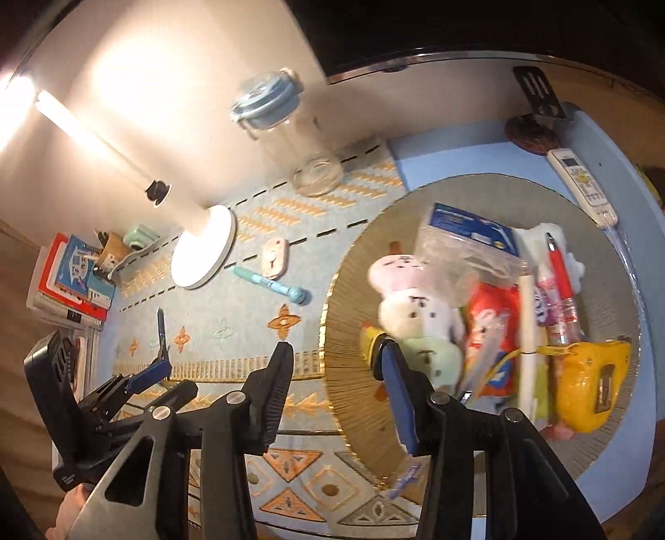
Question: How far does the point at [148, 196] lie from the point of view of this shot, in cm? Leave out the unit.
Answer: 30.5

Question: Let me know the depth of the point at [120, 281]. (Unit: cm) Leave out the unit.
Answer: 47.6

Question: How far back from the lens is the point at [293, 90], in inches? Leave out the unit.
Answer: 8.4

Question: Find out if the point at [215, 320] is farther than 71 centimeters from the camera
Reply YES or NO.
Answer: NO.

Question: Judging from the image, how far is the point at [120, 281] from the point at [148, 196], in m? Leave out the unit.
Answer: 0.334

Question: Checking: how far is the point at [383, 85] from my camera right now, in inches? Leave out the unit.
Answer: 10.2

